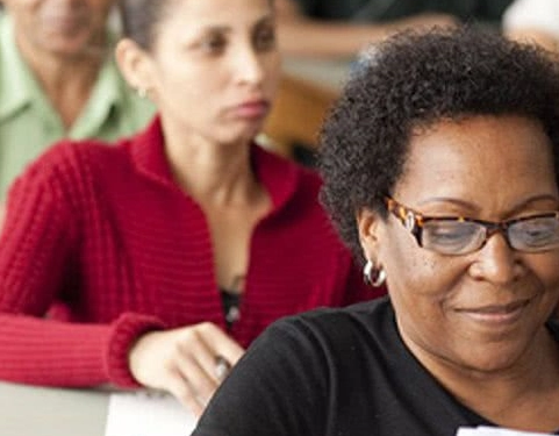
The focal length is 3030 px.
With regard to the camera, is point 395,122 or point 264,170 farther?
point 264,170

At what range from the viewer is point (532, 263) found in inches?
103

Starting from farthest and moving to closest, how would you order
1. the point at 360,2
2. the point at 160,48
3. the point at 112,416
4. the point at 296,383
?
the point at 360,2, the point at 160,48, the point at 112,416, the point at 296,383

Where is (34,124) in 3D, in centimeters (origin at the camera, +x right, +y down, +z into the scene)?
(-41, -16, 507)

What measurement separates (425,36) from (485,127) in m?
0.21

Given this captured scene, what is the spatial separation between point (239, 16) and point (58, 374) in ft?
2.08

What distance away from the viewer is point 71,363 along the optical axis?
351 cm

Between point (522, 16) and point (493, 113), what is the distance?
4.79 m

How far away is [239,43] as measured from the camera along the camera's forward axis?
12.9ft

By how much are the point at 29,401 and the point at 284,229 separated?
0.53 meters

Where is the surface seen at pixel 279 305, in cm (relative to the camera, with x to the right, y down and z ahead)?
(0, 11, 382)

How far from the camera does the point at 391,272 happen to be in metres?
2.72

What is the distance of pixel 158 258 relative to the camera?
12.5 feet

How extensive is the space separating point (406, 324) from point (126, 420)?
2.36 ft

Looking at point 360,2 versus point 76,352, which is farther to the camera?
point 360,2

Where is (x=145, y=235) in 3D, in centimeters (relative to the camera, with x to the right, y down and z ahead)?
(-17, 2, 379)

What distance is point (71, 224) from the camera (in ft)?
12.2

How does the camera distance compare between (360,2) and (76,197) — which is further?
(360,2)

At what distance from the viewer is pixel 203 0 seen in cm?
396

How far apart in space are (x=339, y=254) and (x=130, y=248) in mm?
277

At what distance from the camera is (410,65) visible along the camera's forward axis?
2.72 m

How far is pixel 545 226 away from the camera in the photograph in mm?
2606

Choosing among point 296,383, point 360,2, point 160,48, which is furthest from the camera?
point 360,2
